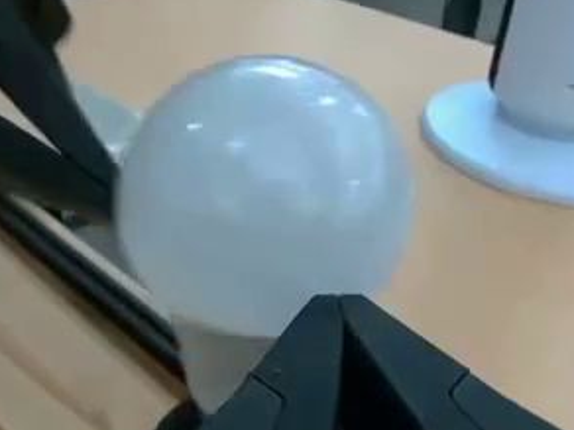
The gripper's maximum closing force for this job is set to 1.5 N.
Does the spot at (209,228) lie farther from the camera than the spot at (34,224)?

no

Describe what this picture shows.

A shiny white, rounded bulb-like object is close to the camera between dark gripper fingers, above a light wood-coloured surface with a white round-based object in the background.

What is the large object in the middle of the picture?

It is a shiny white globe that looks like a light bulb.

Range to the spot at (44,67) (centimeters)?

14.6

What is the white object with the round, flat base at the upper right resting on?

It is resting on the light wood-coloured tabletop.

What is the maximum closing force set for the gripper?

The maximum closing force is set to 1.5 N.

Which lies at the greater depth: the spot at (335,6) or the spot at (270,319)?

spot at (335,6)

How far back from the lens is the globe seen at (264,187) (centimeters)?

13.9

